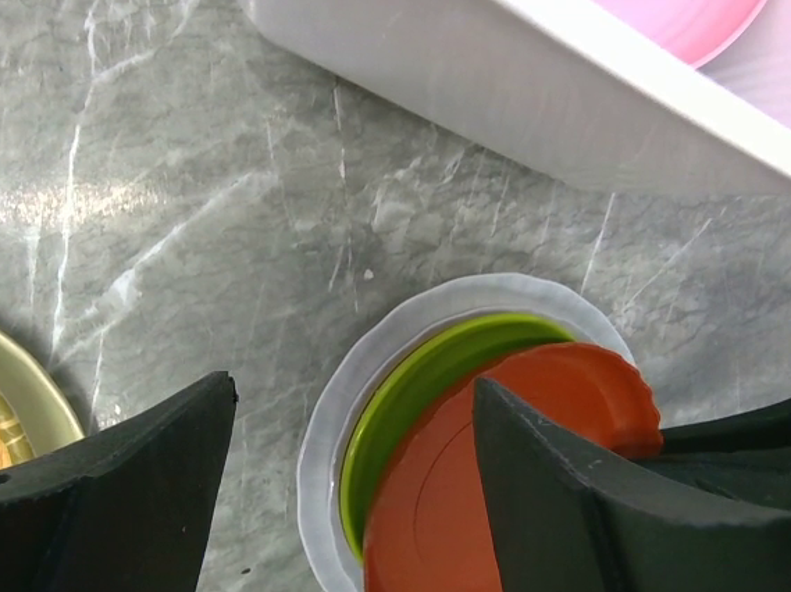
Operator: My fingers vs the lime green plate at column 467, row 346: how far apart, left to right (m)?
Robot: 0.046 metres to the right
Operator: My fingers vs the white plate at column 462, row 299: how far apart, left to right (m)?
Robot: 0.048 metres to the right
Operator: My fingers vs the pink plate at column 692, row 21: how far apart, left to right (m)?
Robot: 0.159 metres to the right
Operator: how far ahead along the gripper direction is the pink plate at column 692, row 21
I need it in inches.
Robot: 8.0 inches
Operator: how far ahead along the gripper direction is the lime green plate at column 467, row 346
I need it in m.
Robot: 0.064 metres
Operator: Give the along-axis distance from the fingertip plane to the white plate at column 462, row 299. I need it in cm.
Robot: 9.9 centimetres
